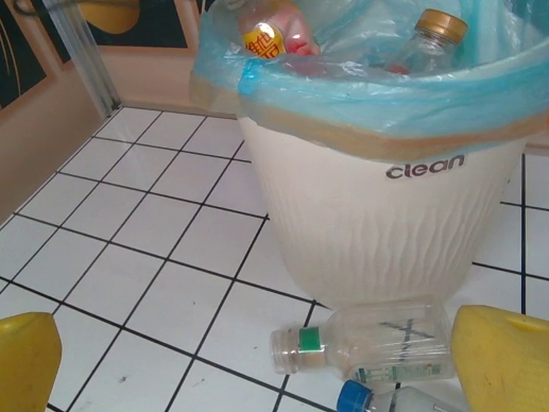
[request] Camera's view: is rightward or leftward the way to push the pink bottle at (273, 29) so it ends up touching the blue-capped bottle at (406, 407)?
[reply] Rightward.
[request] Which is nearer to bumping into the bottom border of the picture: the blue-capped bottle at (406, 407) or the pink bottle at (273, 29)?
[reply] The blue-capped bottle.
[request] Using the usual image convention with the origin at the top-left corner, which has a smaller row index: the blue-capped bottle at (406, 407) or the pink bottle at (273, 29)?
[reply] The pink bottle.
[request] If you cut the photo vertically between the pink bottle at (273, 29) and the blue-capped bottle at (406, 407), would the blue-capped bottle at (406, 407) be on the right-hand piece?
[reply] Yes.
